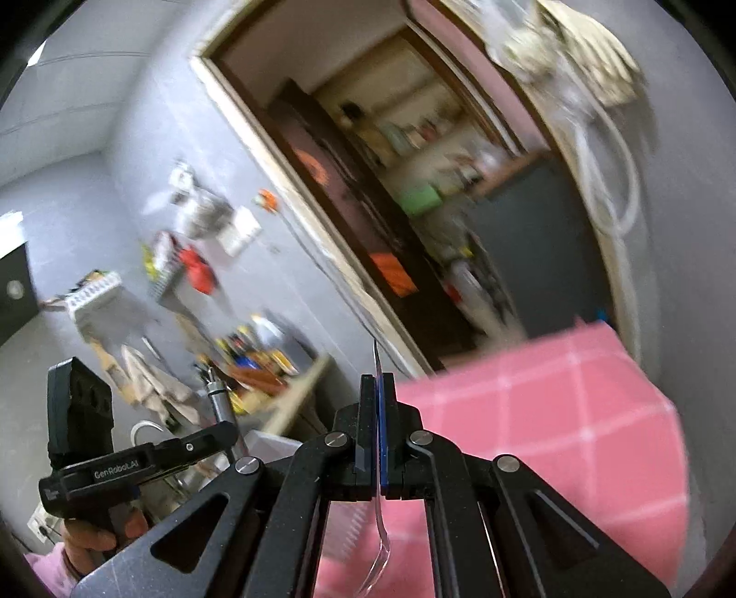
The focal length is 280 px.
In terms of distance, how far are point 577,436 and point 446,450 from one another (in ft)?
0.839

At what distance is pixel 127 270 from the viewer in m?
0.881

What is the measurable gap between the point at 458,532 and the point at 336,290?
0.801m

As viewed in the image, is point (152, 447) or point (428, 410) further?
point (428, 410)

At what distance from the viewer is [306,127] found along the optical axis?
4.362ft

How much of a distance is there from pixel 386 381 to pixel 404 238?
1.539 metres

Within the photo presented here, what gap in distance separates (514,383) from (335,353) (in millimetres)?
685

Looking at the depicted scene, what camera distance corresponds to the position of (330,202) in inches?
33.24

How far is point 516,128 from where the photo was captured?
1165 mm

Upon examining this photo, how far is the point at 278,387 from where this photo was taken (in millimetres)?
865

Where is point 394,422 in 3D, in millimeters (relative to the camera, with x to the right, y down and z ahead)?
(8, 37, 88)

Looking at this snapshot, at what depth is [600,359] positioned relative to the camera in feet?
0.834

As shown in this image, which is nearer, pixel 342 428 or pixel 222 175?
pixel 342 428

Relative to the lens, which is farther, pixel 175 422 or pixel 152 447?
pixel 175 422

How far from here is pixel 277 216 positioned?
2.505ft

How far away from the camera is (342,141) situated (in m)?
1.473

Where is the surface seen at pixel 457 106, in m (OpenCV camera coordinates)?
(0.594, -1.372, 1.478)
